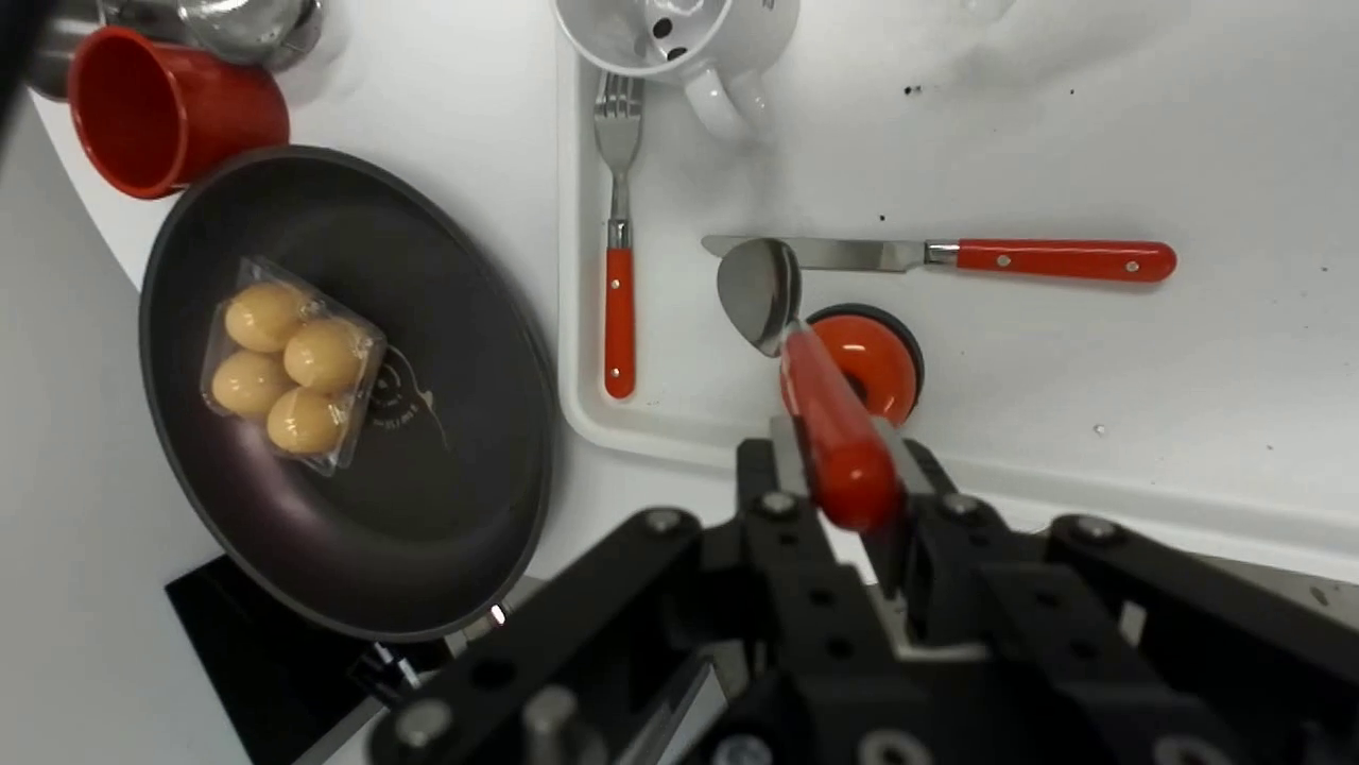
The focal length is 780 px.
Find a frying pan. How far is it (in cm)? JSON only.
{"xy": [384, 545], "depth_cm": 55.8}
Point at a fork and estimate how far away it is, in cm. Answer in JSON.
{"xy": [620, 380], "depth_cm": 45.0}
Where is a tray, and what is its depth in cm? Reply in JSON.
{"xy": [1101, 120], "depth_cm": 33.9}
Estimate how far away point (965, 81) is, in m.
0.354
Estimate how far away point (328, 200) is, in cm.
48.5
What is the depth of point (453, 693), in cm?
8.7
